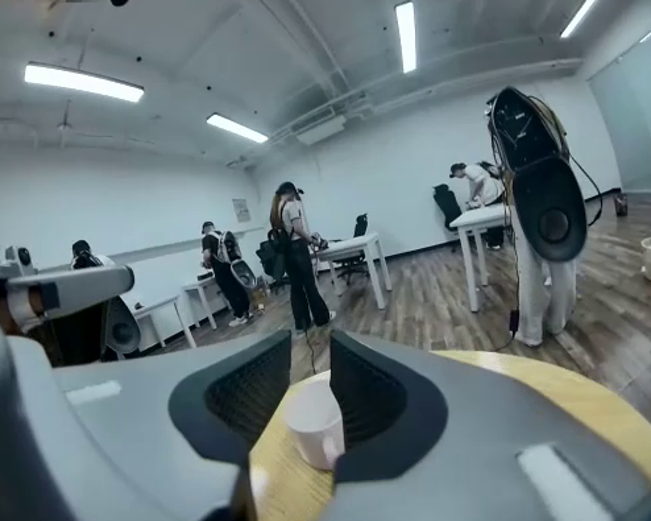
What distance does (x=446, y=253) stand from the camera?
295.3cm

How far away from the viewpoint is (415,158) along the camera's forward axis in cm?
310.0

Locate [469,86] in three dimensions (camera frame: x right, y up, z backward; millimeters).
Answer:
(2619, 2933, -2279)

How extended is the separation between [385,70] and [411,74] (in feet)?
1.77

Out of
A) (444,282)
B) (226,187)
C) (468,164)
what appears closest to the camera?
(444,282)

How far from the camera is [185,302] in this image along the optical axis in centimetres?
270.3

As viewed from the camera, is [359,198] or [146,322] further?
[359,198]

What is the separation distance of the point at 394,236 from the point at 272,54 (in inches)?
137.97

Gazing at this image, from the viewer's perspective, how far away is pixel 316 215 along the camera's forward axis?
162.54 inches

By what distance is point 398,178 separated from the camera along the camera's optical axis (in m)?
3.31

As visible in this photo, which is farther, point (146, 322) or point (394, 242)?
point (394, 242)

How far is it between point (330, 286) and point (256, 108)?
3.27 meters

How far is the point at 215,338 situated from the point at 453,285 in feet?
9.37

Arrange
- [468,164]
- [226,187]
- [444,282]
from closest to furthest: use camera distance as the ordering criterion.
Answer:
[444,282]
[468,164]
[226,187]

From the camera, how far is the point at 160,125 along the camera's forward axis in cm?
200.1

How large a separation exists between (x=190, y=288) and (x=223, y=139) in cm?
278.7

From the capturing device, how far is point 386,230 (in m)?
3.64

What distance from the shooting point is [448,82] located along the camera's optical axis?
216.0cm

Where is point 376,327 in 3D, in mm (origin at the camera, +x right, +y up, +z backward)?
(443, -592, -1704)

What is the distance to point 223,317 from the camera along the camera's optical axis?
119.59 inches

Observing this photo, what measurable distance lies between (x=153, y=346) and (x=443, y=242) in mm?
4806

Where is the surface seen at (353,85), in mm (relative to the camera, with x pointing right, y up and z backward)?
(585, 3241, -2874)

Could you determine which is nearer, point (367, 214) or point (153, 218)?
point (153, 218)
